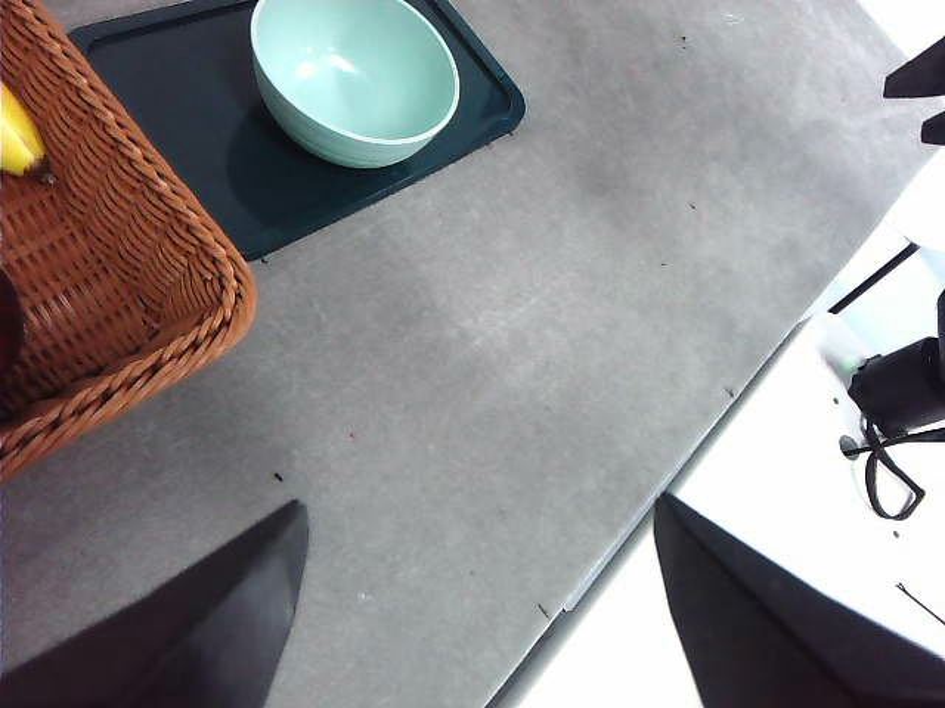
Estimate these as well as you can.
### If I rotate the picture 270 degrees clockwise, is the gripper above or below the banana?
Above

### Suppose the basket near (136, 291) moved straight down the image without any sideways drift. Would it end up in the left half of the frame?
Yes

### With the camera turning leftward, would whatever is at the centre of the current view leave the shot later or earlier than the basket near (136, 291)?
Earlier

